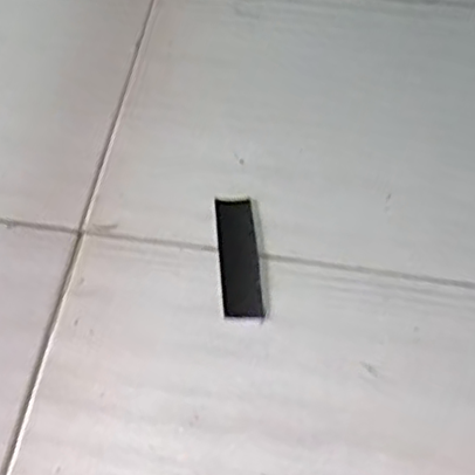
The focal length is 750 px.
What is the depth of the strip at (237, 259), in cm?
67.5
